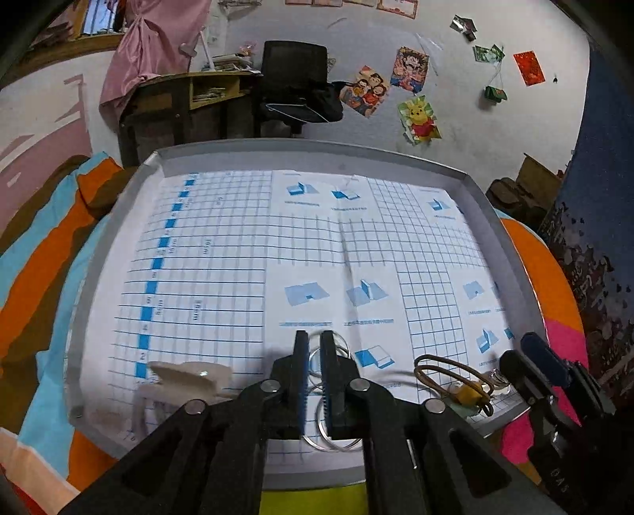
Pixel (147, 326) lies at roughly 13.1 centimeters from the camera.
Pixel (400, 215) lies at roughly 20.9 centimeters from the camera.
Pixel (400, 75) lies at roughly 125.1 centimeters from the camera.
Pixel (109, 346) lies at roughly 11.5 centimeters from the camera.
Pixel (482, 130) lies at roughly 140.1 centimeters from the camera.
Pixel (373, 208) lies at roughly 20.9 centimeters from the camera.
